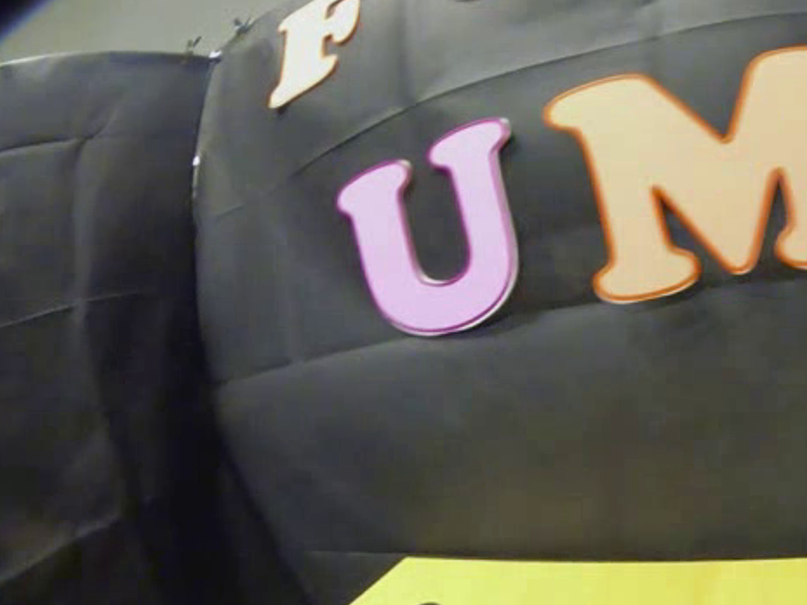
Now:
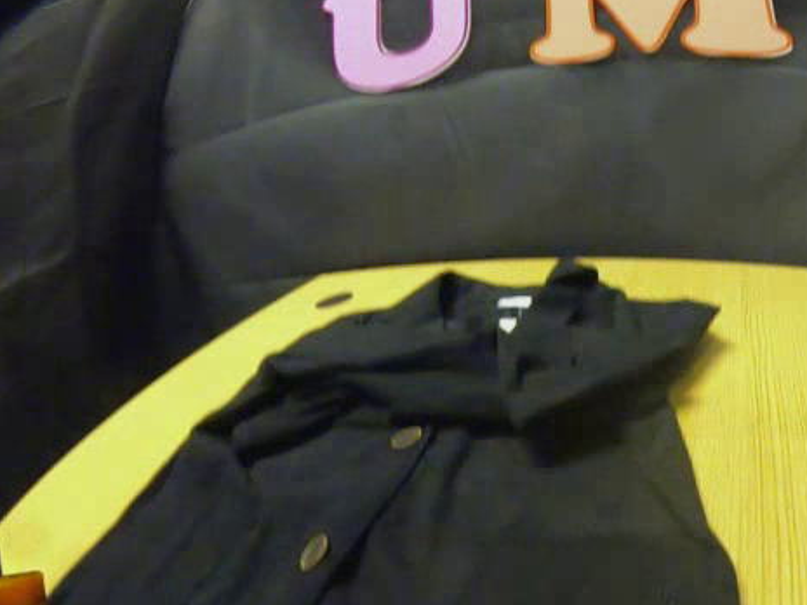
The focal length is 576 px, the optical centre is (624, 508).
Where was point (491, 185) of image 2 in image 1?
[581, 464]
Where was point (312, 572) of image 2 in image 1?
out of view
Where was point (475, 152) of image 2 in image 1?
[555, 423]
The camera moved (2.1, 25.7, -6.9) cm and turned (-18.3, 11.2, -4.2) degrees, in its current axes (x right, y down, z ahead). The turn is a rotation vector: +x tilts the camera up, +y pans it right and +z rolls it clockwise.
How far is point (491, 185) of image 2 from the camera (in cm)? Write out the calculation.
Match in image 1: (581, 464)
Lens distortion: too large to triangulate
Estimated depth: about 73.9 cm
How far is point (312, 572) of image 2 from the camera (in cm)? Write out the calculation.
Match in image 1: out of view, so can't triangulate
Estimated depth: about 25.4 cm
